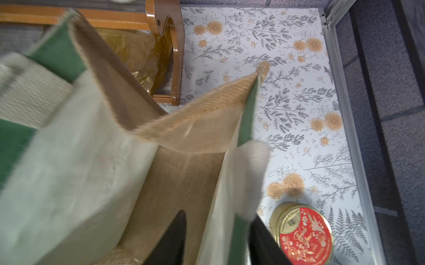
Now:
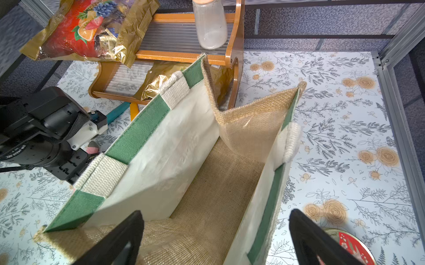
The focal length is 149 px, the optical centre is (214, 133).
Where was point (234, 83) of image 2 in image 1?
[174, 55]
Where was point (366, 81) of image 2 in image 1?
[315, 43]
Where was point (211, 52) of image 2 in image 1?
[127, 9]
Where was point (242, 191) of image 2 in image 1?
[203, 188]
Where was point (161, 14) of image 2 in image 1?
out of view
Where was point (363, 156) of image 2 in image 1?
[315, 124]
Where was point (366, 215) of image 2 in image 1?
[318, 181]
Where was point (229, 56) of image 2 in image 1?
[152, 15]
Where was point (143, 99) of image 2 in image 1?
hidden
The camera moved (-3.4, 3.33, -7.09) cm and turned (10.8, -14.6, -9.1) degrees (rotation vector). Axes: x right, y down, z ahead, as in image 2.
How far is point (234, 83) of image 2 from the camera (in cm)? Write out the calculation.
Same point in image 1: (174, 55)
Lens distortion: small, but non-square pixels can throw off triangulation
Depth by eye ≈ 41.2 cm
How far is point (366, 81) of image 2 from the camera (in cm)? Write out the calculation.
Same point in image 1: (315, 43)
Lens distortion: small, but non-square pixels can throw off triangulation
Depth by eye ≈ 41.2 cm
